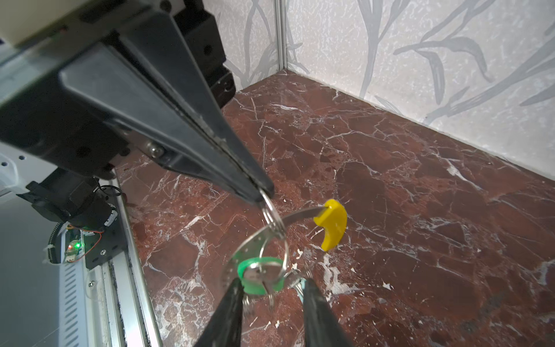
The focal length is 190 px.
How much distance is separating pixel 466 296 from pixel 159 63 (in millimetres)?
438

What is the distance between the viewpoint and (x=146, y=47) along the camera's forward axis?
7.2 cm

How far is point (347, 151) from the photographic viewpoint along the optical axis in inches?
19.27

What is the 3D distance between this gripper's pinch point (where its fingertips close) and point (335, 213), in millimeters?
53

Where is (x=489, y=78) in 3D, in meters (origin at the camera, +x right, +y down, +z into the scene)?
(0.461, -0.191, 0.411)

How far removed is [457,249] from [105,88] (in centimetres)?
46.8

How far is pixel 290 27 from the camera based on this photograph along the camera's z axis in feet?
2.479

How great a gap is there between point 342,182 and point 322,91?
38.2 centimetres

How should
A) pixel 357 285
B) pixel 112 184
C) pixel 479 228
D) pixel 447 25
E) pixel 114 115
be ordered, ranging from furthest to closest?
1. pixel 112 184
2. pixel 447 25
3. pixel 479 228
4. pixel 357 285
5. pixel 114 115

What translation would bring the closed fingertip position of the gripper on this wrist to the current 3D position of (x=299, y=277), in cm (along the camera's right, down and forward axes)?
(4.8, 10.4, 21.9)

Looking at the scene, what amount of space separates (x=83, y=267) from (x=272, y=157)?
1.435ft

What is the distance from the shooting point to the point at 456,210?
364 mm

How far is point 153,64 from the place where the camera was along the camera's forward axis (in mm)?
72

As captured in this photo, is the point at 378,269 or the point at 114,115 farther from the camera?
the point at 378,269

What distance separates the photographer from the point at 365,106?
597 mm

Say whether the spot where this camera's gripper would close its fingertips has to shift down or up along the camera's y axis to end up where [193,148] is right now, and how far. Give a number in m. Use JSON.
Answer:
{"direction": "up", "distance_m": 0.059}

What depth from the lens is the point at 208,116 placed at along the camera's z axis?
74 mm

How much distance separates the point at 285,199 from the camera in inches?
16.57

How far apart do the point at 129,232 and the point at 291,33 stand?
818 mm

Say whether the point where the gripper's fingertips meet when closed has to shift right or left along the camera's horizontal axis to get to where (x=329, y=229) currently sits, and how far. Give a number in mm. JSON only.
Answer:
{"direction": "right", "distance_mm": 38}

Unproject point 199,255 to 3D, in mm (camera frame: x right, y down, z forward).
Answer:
(-132, 140, 365)

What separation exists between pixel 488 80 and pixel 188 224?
69.4cm

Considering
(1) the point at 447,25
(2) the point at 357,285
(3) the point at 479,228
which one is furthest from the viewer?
(1) the point at 447,25

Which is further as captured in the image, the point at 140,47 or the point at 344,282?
the point at 344,282

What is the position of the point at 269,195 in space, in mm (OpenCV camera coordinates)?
(0, 8, 78)

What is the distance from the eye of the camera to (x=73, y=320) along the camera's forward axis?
31.8 centimetres
